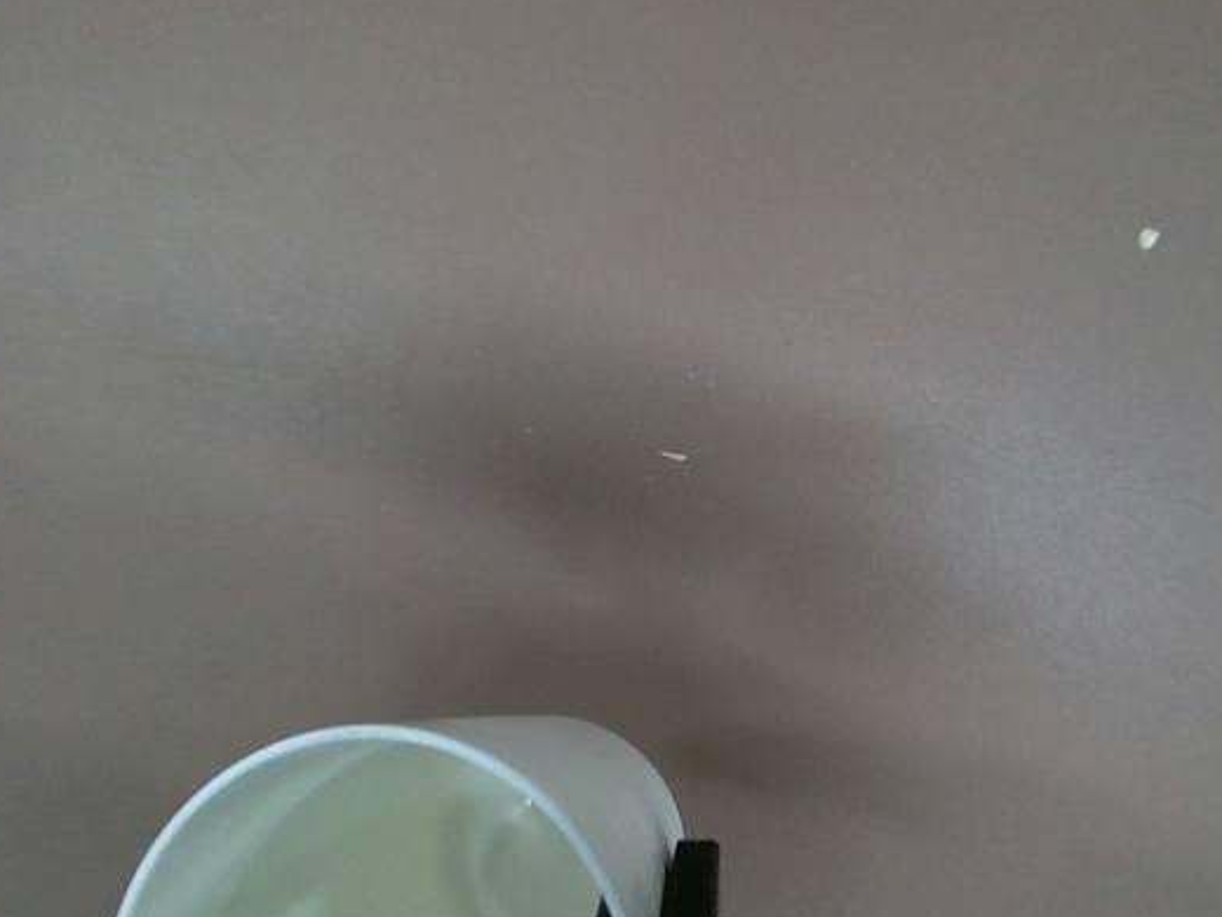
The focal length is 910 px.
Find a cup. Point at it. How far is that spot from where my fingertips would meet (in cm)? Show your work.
Where the fingertips would meet: pixel (664, 887), depth ≈ 16.4 cm
Cup: pixel (356, 852), depth ≈ 16.6 cm
Ahead = object depth - fingertip depth = 16.6 - 16.4 = 0.2 cm
Right of the fingertips ≈ -5.7 cm
Down from the fingertips ≈ -0.5 cm
Total distance = √(ahead² + right² + down²) = √(0.2² + (-5.7)² + (-0.5)²) = 5.7 cm
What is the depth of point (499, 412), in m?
0.237
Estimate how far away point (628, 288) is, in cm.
23.2
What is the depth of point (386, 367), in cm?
24.0
